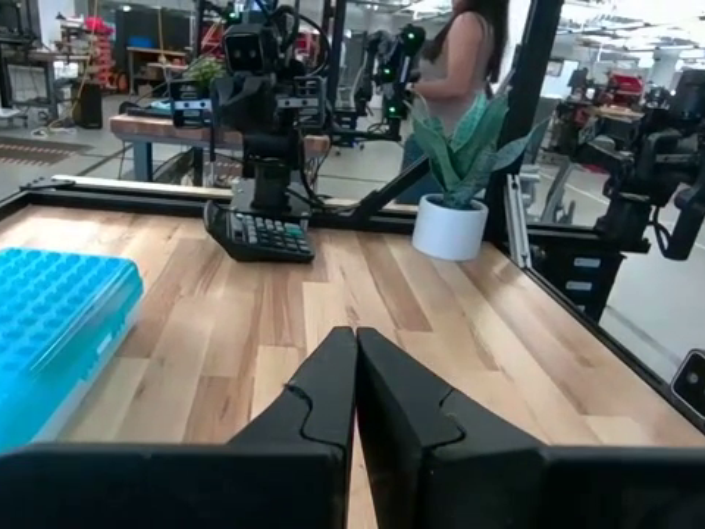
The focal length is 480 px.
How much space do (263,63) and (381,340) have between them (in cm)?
53.1

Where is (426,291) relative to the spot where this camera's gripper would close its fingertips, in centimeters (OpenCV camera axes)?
(8.6, 1.3, 47.3)

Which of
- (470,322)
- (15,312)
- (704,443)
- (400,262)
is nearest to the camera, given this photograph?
(15,312)

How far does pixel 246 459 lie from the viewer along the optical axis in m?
0.034

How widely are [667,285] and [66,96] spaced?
4888mm

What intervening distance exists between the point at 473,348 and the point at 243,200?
441mm

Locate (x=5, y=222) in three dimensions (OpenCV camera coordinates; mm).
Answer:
(-466, -56, 601)

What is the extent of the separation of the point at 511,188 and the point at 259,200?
15.27 inches

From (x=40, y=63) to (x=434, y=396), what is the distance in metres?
5.091

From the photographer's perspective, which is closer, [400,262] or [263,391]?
[263,391]

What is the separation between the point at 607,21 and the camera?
366.1cm

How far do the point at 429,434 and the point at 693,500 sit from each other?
3.0cm

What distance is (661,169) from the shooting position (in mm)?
741

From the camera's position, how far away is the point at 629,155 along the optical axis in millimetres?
781

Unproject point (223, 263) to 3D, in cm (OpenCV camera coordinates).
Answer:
(-16.0, -0.1, 58.0)

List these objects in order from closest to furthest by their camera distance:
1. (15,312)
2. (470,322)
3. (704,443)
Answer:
(15,312) → (704,443) → (470,322)

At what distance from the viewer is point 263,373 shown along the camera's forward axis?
0.387 meters

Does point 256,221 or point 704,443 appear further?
point 256,221

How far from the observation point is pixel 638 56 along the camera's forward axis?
3.591 m

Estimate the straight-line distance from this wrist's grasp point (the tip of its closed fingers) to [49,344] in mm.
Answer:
253

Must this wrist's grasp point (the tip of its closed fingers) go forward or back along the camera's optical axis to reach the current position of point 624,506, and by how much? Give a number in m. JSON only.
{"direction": "back", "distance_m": 0.072}

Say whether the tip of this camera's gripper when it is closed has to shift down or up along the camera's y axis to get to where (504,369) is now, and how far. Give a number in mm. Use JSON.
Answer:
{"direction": "down", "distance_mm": 76}

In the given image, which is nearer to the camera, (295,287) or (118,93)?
(295,287)

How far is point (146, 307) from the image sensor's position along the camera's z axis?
0.456 meters

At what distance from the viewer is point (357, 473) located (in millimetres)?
307

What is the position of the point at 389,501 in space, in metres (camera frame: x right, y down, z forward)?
(0.006, 0.039, 0.077)

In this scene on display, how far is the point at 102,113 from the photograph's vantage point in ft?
13.404
